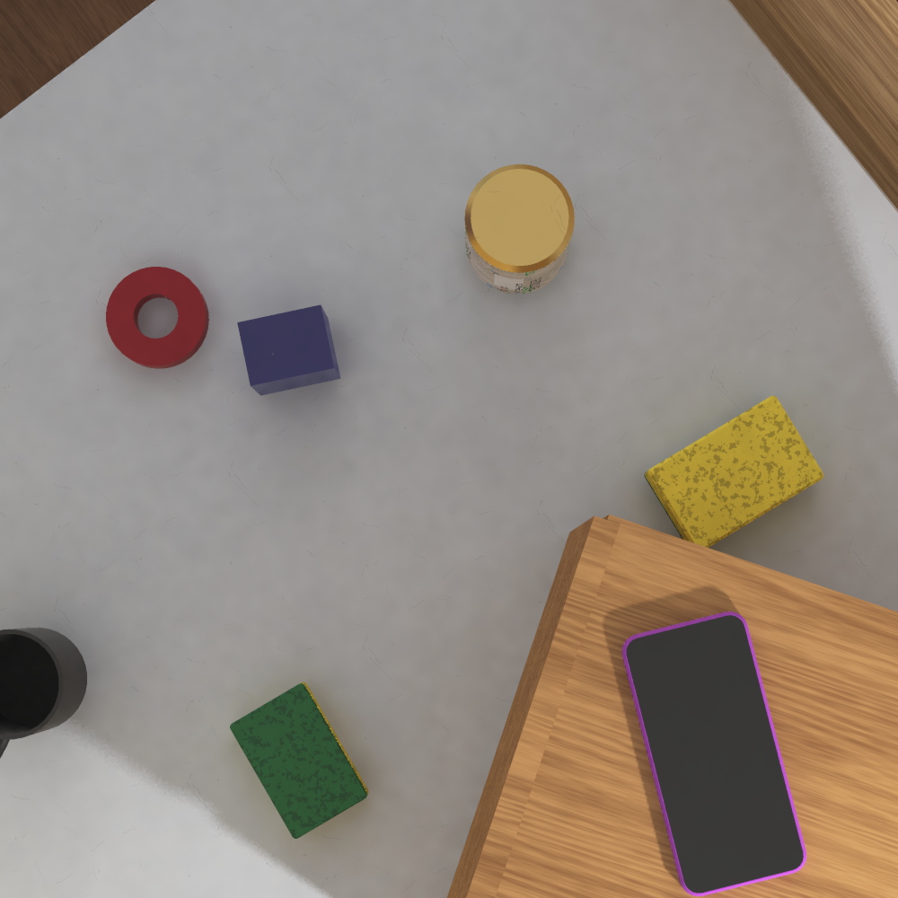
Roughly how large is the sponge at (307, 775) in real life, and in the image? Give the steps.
True size ≈ 9.2 cm
Edge pixels: (266, 703), (332, 817)
Size in the image = √((332 - 266)² + (817 - 703)²) = 132 px
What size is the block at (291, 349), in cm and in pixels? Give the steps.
True size ≈ 6.1 cm
Edge pixels: (245, 359), (332, 341)
Size in the image = √((332 - 245)² + (359 - 341)²) = 89 px
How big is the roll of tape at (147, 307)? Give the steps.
True size ≈ 7.4 cm
Edge pixels: (121, 281), (193, 353)
Size in the image = √((193 - 121)² + (353 - 281)²) = 102 px
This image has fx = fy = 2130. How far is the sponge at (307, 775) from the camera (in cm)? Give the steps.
Depth = focal length · true size / size in the image = 2130 · 9.2 / 132 = 148.5 cm
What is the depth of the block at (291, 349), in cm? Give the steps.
Depth = focal length · true size / size in the image = 2130 · 6.1 / 89 = 146.0 cm
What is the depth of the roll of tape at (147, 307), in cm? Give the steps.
Depth = focal length · true size / size in the image = 2130 · 7.4 / 102 = 154.5 cm
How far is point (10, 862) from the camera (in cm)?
151.5
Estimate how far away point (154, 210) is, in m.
1.546
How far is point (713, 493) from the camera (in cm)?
148.6
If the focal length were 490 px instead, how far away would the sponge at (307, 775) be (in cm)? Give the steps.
Depth = focal length · true size / size in the image = 490 · 9.2 / 132 = 34.2 cm
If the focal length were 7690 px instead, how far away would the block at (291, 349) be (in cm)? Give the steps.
Depth = focal length · true size / size in the image = 7690 · 6.1 / 89 = 527.1 cm
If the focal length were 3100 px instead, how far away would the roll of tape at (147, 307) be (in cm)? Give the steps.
Depth = focal length · true size / size in the image = 3100 · 7.4 / 102 = 224.9 cm
